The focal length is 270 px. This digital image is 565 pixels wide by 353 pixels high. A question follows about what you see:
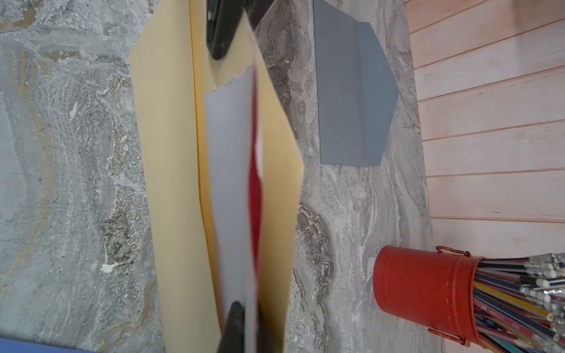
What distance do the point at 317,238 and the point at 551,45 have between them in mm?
470

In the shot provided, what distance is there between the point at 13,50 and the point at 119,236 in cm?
14.2

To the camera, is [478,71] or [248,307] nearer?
[248,307]

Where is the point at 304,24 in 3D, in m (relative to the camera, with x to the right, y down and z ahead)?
(0.028, -0.192, 0.362)

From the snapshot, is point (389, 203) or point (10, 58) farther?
point (389, 203)

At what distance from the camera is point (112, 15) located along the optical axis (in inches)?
7.90

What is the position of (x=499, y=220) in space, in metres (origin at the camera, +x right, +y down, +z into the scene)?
(0.371, 0.069, 0.526)

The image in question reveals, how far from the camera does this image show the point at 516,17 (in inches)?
19.40

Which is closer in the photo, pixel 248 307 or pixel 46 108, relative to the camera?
pixel 248 307

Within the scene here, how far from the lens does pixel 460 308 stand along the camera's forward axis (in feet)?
1.148

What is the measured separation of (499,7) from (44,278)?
0.714 metres

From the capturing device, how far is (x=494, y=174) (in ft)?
1.723

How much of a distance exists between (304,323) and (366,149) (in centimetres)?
25.1

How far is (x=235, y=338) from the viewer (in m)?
0.075

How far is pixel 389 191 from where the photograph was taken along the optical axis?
18.83 inches

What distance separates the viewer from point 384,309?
428 millimetres

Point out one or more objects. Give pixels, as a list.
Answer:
- manila envelope [170,175]

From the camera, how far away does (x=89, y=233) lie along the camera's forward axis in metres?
0.184
